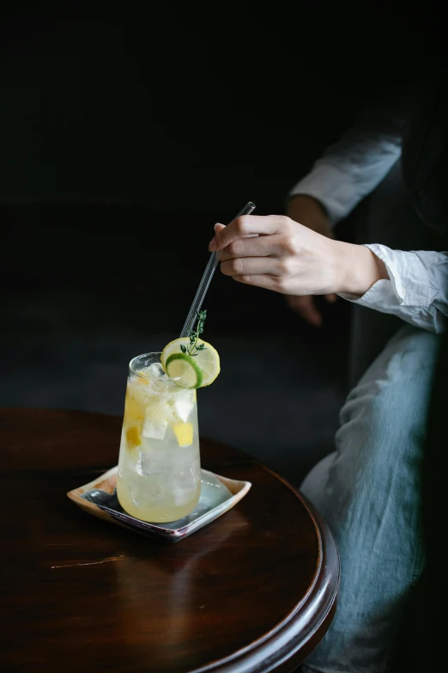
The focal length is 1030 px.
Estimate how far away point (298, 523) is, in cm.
98.4
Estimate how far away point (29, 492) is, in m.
1.01
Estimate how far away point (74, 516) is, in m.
0.96
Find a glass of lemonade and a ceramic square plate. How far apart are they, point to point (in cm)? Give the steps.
Glass of lemonade: pixel (158, 445), depth ~ 93.5 cm
Ceramic square plate: pixel (165, 532), depth ~ 91.6 cm
Difference across the image ~ 7.5 cm
Depth difference = 93.5 - 91.6 = 1.9 cm
Distance = sqrt(difference across the image**2 + depth difference**2) = sqrt(7.5**2 + 1.9**2) = 7.7 cm
